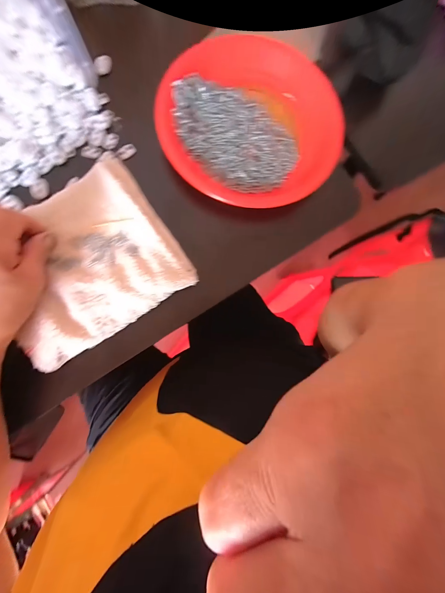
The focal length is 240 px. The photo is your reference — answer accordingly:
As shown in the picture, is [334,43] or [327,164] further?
[334,43]

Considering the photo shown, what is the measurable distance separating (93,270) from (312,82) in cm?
37.3

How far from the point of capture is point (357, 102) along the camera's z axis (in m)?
0.40

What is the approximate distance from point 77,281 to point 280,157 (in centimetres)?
29.4

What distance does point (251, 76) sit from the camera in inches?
12.78

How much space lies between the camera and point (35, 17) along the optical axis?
26.8 centimetres

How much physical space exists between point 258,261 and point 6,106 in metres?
0.35

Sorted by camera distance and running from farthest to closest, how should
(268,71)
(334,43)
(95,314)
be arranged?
(334,43) → (268,71) → (95,314)

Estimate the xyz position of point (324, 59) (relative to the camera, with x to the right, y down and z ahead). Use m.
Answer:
(0.162, -0.375, 0.373)

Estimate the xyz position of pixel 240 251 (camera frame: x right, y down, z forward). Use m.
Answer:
(0.026, -0.065, 0.343)

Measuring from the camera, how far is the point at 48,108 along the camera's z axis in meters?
0.28

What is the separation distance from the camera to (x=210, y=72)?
1.034ft

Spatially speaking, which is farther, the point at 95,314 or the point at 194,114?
the point at 194,114

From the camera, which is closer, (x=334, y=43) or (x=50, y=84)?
(x=50, y=84)

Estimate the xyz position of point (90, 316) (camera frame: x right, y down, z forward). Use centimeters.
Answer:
(-13.9, 2.1, 24.8)

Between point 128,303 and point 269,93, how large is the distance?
13.53 inches

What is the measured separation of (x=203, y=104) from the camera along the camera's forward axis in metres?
0.31

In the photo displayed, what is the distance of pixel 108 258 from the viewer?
0.865 feet

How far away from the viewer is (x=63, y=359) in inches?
9.78

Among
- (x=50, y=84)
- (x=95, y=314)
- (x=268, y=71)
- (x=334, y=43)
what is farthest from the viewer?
(x=334, y=43)

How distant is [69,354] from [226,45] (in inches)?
16.81

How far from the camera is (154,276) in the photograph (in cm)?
25.8

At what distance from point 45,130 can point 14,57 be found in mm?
76
